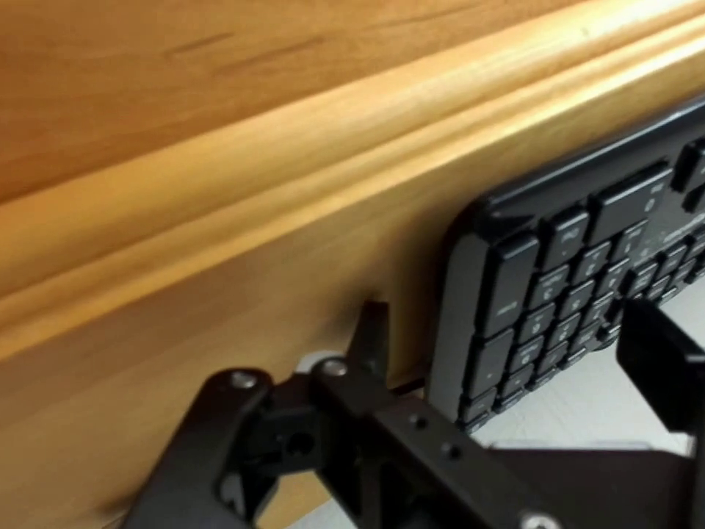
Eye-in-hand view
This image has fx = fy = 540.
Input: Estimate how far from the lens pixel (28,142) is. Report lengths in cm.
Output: Approximately 12.7 cm
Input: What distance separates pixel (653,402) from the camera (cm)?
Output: Approximately 14.0 cm
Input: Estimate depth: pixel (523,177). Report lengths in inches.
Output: Approximately 5.5 in
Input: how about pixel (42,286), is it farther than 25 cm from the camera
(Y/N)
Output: N
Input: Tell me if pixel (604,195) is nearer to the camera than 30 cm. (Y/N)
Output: Y
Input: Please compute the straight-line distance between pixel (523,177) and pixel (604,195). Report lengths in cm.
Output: Approximately 3.0 cm
